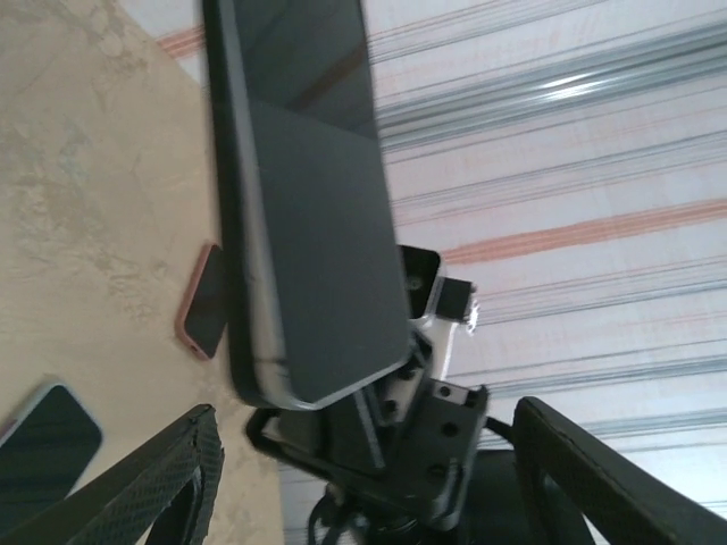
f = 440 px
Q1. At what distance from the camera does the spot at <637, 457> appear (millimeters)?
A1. 634

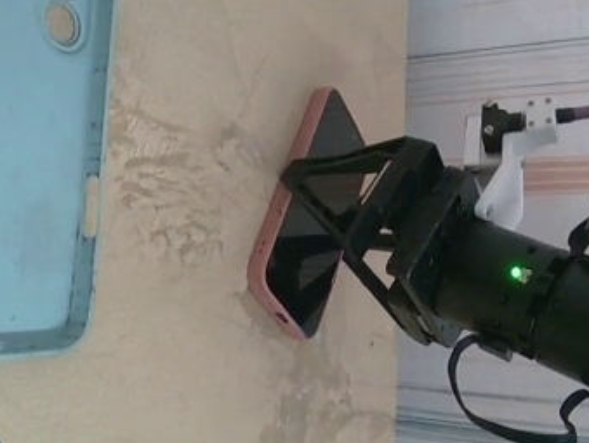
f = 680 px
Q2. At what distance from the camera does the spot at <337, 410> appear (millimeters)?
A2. 454

